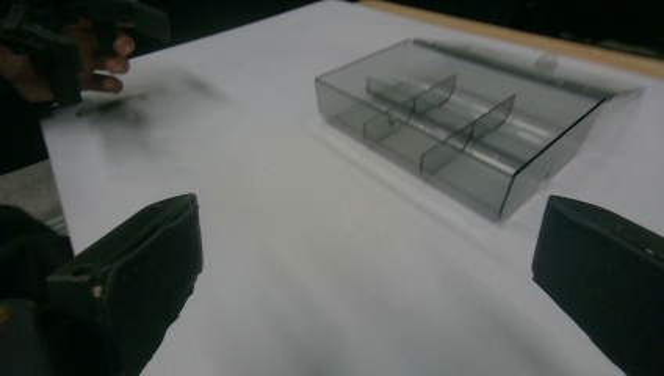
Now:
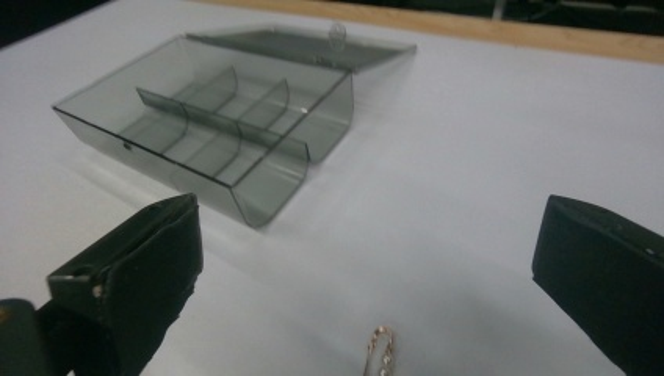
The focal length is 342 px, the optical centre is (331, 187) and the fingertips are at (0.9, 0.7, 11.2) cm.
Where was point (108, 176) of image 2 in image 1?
[339, 144]
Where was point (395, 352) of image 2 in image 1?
out of view
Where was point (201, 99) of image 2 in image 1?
[424, 97]
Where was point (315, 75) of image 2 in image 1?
[551, 97]
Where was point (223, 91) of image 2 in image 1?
[439, 94]
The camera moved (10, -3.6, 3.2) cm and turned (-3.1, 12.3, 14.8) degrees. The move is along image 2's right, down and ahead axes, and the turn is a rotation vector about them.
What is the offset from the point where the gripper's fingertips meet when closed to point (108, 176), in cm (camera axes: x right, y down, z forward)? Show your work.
Match in image 1: (339, 144)
Lens distortion: small
Corrected for the turn = (339, 144) rotated by (3.1, -12.3, -14.8) degrees = (251, 133)
Shift in x = 251 - 108 = 143 px
Pixels from centre = 251 - 331 = -80 px
Depth = (focal length × move right - pixels from centre × move ahead) / shift = (342 × 10 - (-80) × 3.2) / 143 = (3420 - (-256)) / 143 = 3676 / 143 = 25.7 cm
Right of the camera ≈ -16.9 cm
Down from the camera ≈ -0.9 cm
From the fingertips = (right, down, depth) - fingertips = (-16.9, -0.9, 25.7) - (0.9, 0.7, 11.2) = (-17.8, -1.6, 14.5) cm
Between the fingers? no
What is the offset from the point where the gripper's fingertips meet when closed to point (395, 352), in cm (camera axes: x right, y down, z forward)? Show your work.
Match in image 1: out of view, so can't triangulate
Depth ≈ 15.2 cm
Right of the camera = (x - centre x) × depth / focal length = (395 - 331) × 15.2 / 342 = 2.8 cm
Down from the camera = (y - centre y) × depth / focal length = (352 - 187) × 15.2 / 342 = 7.3 cm
From the fingertips = (right, down, depth) - fingertips = (2.8, 7.3, 15.2) - (0.9, 0.7, 11.2) = (1.9, 6.6, 4.0) cm
Between the fingers? no
